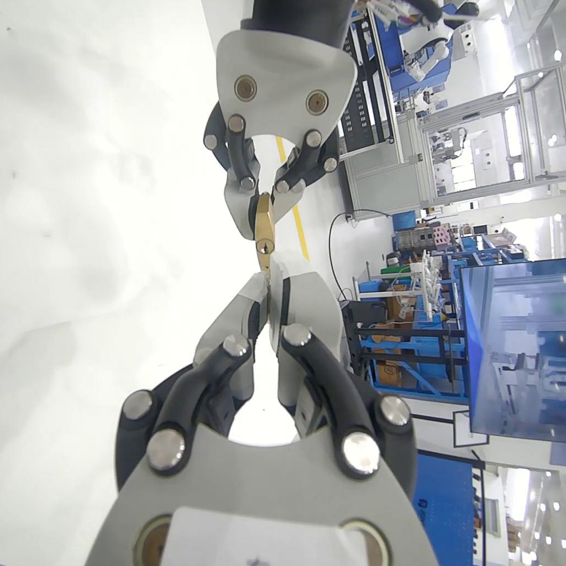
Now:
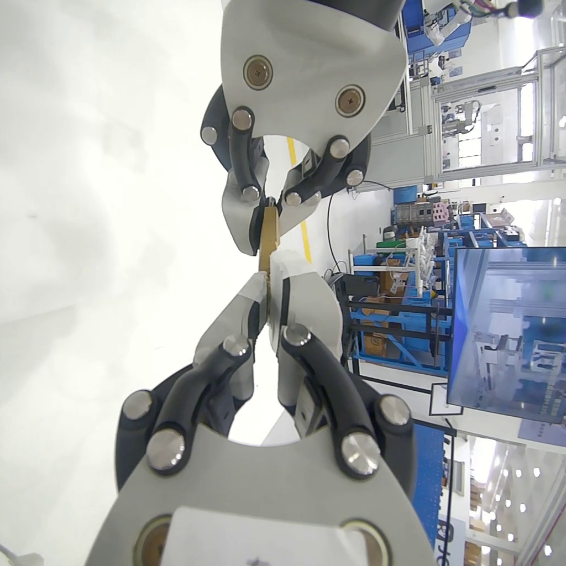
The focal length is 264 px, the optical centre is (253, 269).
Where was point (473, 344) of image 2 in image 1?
[491, 365]
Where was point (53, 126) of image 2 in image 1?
[68, 158]
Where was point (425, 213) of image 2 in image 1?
[426, 238]
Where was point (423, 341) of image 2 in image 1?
[439, 367]
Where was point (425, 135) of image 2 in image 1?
[416, 163]
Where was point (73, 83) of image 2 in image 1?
[86, 122]
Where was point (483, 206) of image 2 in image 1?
[484, 228]
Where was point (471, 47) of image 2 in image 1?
[453, 80]
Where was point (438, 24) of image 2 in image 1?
[418, 62]
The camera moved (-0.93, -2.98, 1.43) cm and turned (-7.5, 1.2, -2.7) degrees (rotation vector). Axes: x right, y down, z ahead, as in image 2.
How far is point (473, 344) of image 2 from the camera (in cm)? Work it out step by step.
Match in image 1: (491, 365)
Lens distortion: too large to triangulate
Depth by eye: about 176.4 cm
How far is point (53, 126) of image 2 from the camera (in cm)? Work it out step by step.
Match in image 1: (68, 158)
Lens distortion: too large to triangulate
Depth by eye: about 25.0 cm
